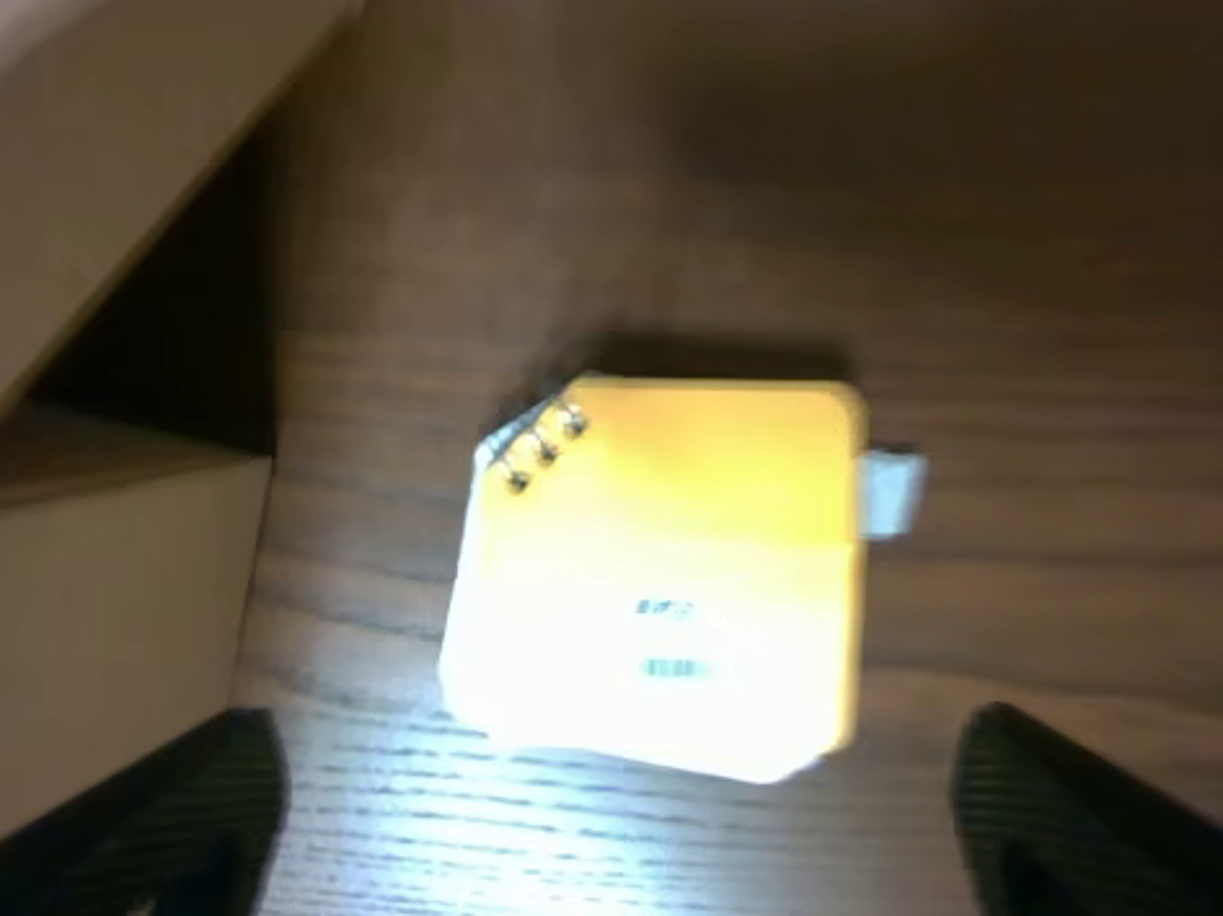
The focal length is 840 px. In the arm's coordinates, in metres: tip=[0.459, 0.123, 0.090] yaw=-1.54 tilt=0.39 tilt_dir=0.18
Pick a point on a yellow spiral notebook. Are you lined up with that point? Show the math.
Yellow spiral notebook: at (655, 619)
Going straight down, the gripper lands at: (641, 611)
Gap right in the image ~ 0.003 m
Gap up in the image ~ -0.001 m
Image right, in the arm's axes = (cos(yaw), sin(yaw)) = (cos(-1.54), sin(-1.54)) = (0.031, -1.000)
Image up, in the arm's axes = (-sin(yaw), cos(yaw)) = (1.000, 0.031)
Move = gap right * image right + gap up * image up = 0.003 * (0.031, -1.000) + (-0.001) * (1.000, 0.031) = (-0.001, -0.003) m
Target = tip + move = (0.459, 0.123) + (-0.001, -0.003) = (0.458, 0.120) m
Length of the move = sqrt((-0.001)**2 + (-0.003)**2) = 0.003 m
Lined up (within 0.02 m)? 0.003 < 0.02, so yes
